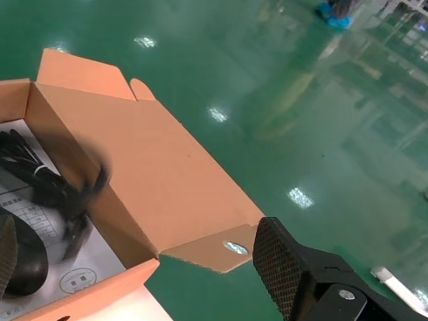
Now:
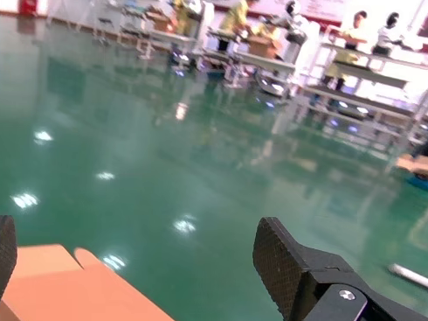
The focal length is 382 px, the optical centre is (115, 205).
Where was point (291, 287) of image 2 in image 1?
on the gripper
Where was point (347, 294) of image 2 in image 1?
on the gripper
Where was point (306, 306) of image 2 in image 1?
on the gripper
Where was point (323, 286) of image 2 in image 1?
on the gripper
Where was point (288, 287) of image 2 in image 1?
on the gripper
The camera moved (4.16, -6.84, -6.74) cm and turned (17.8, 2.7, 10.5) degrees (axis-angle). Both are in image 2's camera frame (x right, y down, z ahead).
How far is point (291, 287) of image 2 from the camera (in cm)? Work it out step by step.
Match in image 1: it moves with the camera, so can't triangulate
Estimated depth ≈ 12.0 cm
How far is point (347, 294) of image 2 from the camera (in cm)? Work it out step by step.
Match in image 1: it moves with the camera, so can't triangulate
Estimated depth ≈ 9.9 cm
